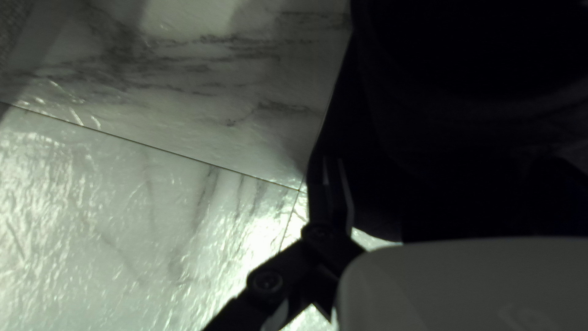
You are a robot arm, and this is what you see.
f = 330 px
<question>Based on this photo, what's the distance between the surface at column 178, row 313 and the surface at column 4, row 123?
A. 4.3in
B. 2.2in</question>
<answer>A.</answer>
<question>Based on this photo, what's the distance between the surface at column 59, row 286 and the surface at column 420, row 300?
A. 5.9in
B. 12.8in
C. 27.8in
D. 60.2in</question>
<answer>A.</answer>
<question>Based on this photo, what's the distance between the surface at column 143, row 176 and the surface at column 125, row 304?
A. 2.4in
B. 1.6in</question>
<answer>A.</answer>
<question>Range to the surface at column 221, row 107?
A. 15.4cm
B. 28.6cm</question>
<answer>A.</answer>
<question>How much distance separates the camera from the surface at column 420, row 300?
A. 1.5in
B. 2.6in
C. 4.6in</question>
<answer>B.</answer>
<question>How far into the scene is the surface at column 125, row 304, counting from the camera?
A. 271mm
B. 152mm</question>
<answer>B.</answer>
